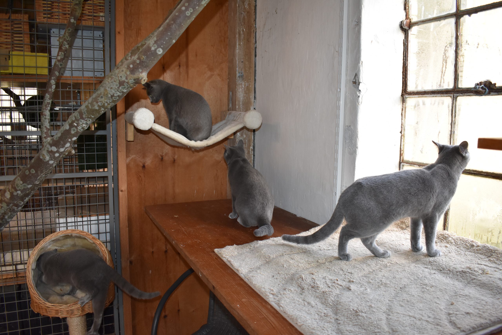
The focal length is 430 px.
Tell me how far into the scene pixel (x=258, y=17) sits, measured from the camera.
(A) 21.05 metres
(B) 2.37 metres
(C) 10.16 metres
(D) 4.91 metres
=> (B)
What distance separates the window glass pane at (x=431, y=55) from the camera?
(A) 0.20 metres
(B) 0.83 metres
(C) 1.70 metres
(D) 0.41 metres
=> (C)
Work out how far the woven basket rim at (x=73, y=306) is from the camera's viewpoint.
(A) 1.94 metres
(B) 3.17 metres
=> (A)
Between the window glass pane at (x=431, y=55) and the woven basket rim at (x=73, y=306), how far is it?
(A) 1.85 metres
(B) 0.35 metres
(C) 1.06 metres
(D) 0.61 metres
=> (A)
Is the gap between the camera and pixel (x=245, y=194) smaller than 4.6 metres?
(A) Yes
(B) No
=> (A)
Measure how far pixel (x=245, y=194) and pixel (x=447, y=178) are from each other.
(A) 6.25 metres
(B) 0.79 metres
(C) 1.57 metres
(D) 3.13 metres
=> (B)
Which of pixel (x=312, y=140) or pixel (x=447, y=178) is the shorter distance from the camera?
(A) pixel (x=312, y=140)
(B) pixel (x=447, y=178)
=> (B)
